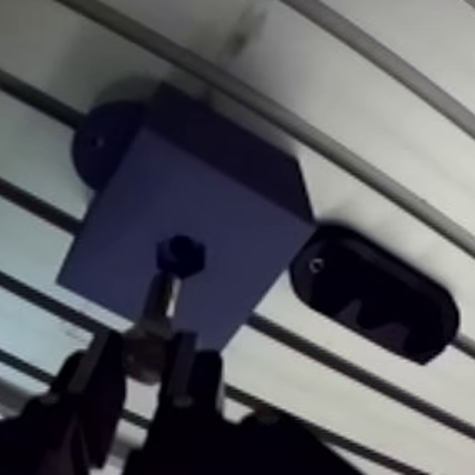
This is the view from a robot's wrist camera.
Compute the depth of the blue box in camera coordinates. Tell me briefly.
Roughly 22.3 centimeters.
